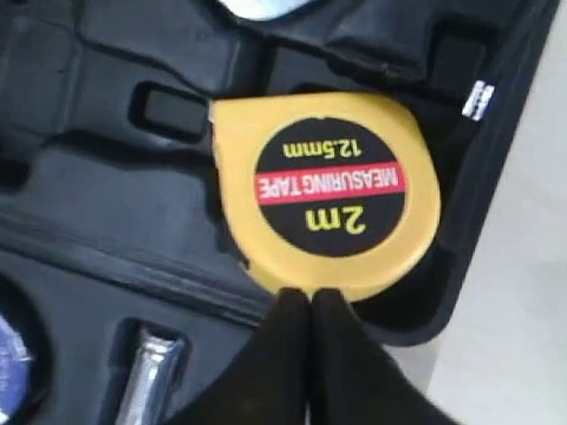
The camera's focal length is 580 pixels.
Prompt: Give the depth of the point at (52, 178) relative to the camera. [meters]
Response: About 0.179 m.

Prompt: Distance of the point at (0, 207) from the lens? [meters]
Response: About 0.183 m.

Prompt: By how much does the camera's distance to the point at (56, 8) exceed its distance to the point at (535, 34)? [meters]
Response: About 0.046 m.

